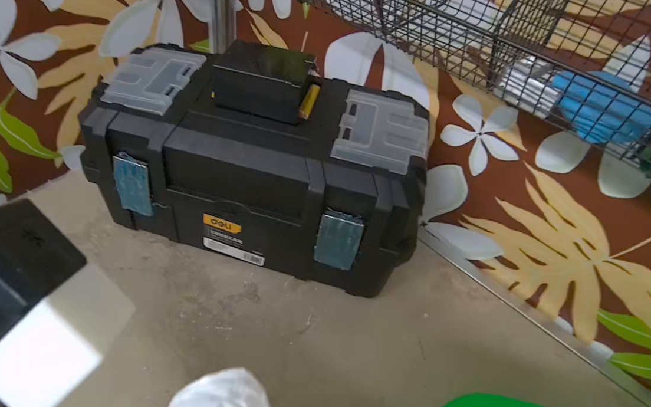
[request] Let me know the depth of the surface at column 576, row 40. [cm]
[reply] approx. 43.8 cm
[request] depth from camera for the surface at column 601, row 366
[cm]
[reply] approx. 54.7 cm
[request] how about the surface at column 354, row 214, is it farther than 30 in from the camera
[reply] no
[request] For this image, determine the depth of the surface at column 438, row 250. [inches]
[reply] approx. 24.8 in
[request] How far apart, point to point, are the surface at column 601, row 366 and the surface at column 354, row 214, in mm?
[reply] approx. 380 mm
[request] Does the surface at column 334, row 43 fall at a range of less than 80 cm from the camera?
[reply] yes
